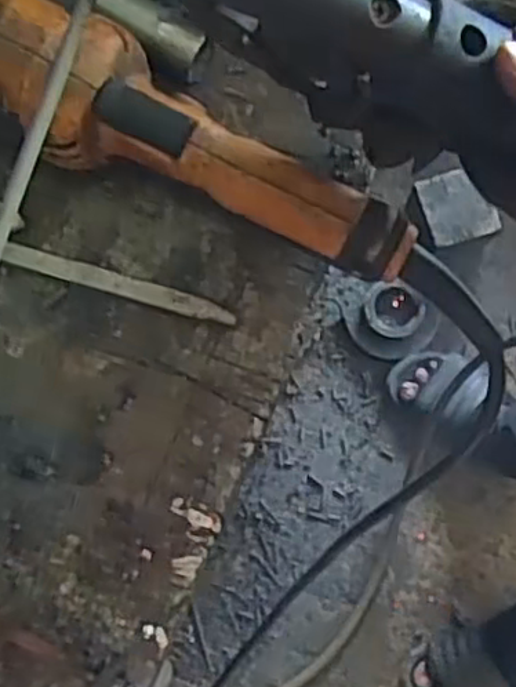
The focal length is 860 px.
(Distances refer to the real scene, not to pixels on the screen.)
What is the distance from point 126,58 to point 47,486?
0.172m

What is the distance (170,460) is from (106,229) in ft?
0.333

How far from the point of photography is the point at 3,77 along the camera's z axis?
1.041 feet

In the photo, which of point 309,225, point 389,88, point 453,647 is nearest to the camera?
point 389,88

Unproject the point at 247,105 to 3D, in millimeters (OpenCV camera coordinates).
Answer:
(-5, -104, 372)

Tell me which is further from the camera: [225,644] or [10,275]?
[225,644]

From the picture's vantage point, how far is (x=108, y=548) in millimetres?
348

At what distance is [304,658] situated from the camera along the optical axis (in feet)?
3.854

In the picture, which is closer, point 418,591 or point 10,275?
point 10,275

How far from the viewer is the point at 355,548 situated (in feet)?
3.881

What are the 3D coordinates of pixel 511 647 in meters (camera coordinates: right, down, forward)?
(0.309, 0.369, 1.062)

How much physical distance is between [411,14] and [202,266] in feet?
0.521

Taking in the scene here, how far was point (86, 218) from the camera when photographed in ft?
1.224

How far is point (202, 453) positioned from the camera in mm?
353

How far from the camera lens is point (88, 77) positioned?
0.319 m

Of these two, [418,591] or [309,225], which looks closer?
[309,225]

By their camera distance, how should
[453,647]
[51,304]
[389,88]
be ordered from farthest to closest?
1. [453,647]
2. [51,304]
3. [389,88]

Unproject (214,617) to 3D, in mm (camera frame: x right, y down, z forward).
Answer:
(-57, 363, 1183)

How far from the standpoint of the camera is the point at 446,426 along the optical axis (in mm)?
1209

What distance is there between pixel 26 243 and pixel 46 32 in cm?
9.1

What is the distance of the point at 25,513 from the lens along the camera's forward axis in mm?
355

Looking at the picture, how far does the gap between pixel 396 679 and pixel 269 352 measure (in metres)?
0.935

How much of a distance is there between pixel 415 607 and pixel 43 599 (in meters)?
0.922
